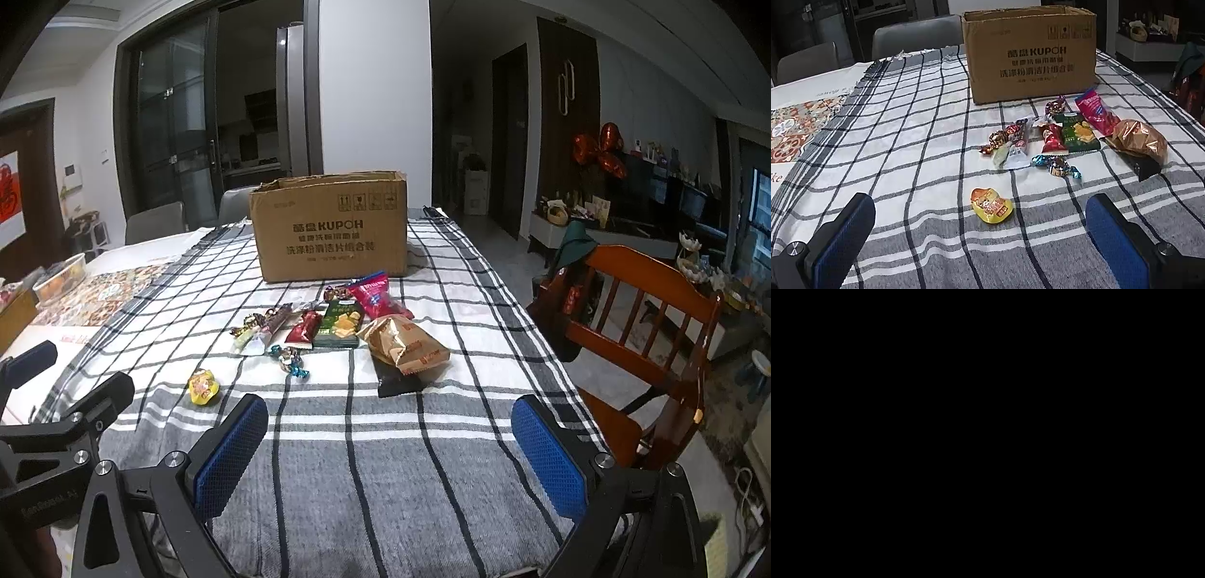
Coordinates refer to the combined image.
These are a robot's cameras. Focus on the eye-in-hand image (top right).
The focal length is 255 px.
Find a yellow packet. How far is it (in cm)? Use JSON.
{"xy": [990, 205], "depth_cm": 24.7}
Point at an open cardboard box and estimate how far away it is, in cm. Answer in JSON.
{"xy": [1028, 59], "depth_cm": 41.8}
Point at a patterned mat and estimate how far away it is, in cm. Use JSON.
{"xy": [772, 131], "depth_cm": 49.4}
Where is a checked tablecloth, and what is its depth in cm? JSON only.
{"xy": [909, 131], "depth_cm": 41.6}
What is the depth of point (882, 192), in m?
0.298
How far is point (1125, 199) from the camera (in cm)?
23.9
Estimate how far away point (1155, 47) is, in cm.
201.2
